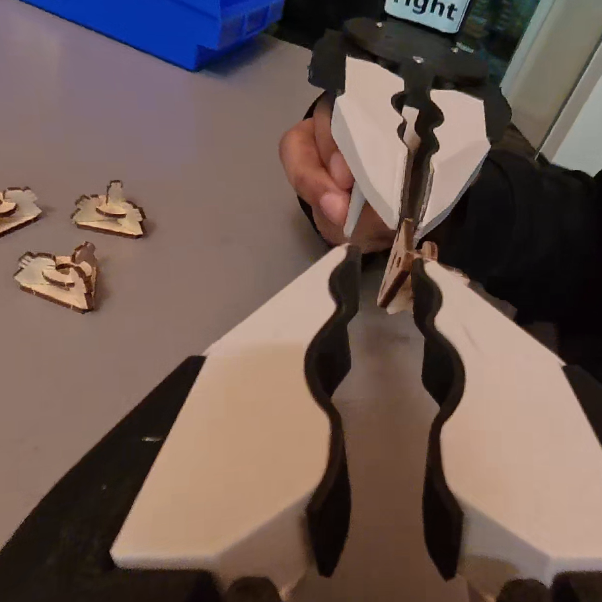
- farther item, point (102, 528) vs point (236, 184): Point (236, 184).
- measured distance point (2, 93) to point (236, 184): 15 centimeters.
- measured depth of point (322, 262): 13 centimeters.
- more distant: point (81, 260) or point (424, 564): Point (81, 260).
